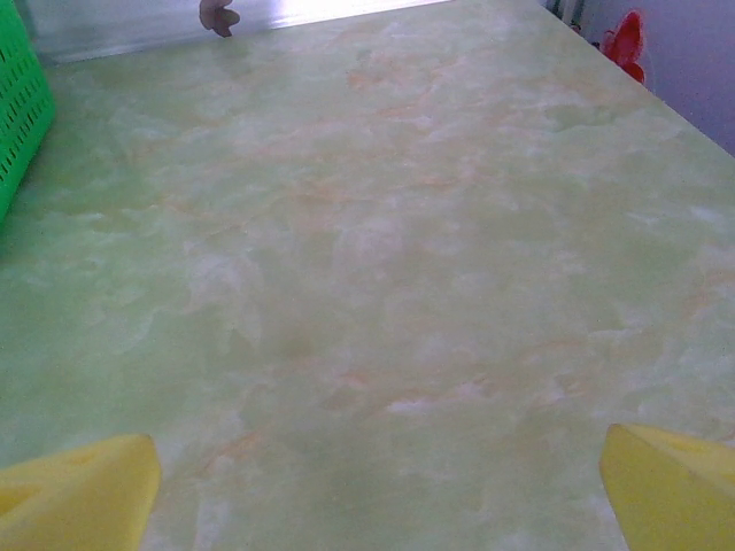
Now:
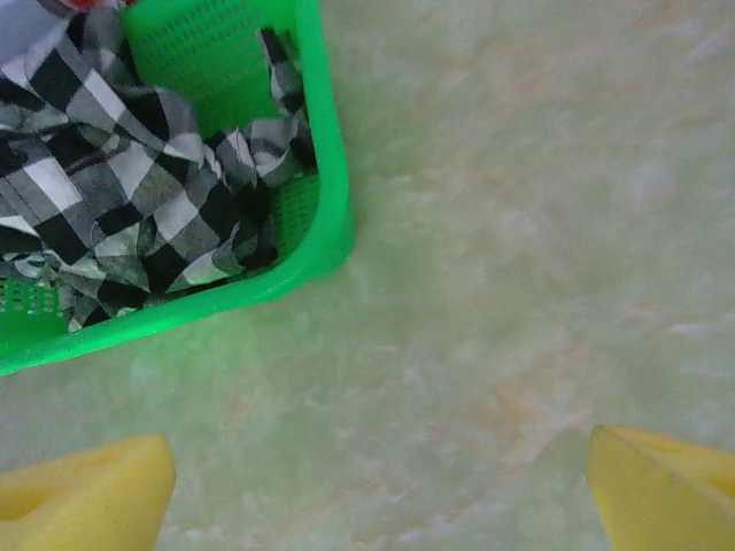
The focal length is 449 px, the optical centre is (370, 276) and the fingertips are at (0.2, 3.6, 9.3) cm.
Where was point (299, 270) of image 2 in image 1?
out of view
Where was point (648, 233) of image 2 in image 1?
[370, 286]
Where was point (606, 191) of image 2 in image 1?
[331, 241]
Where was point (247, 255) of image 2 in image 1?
out of view
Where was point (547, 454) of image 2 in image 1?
out of view
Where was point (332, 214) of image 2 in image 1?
out of view
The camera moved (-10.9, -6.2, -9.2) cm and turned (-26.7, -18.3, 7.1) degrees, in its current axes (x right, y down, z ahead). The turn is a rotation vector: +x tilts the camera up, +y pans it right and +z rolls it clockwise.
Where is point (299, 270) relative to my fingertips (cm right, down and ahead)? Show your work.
Match in image 1: out of view, so can't triangulate
Depth by eye: about 24.1 cm
Right of the camera = (x - centre x) * depth / focal length = (299 - 370) * 24.1 / 449 = -3.8 cm
Down from the camera = (y - centre y) * depth / focal length = (270 - 276) * 24.1 / 449 = -0.3 cm
From the fingertips = (right, down, depth) - fingertips = (-3.8, -0.3, 24.1) - (0.2, 3.6, 9.3) = (-4.0, -3.9, 14.8) cm
Between the fingers? no
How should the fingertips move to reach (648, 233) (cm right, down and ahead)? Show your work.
Match in image 1: (370, 286)
Lens distortion: small
With the camera's turn undone = (370, 286) rotated by (26.7, 18.3, -7.1) degrees = (516, 45)
Disparity in y = 45 - 233 = -188 px
Pixels from centre = 45 - 276 = -231 px
Depth = (focal length * move down - pixels from centre * move ahead) / disparity = (449 * (-6.2) - (-231) * (-9.2)) / (-188) = (-2783.8 - 2125.2) / (-188) = -4909 / (-188) = 26.1 cm
Right of the camera = (x - centre x) * depth / focal length = (648 - 370) * 26.1 / 449 = 16.2 cm
Down from the camera = (y - centre y) * depth / focal length = (233 - 276) * 26.1 / 449 = -2.5 cm
From the fingertips = (right, down, depth) - fingertips = (16.2, -2.5, 26.1) - (0.2, 3.6, 9.3) = (16.0, -6.1, 16.8) cm
Between the fingers? no
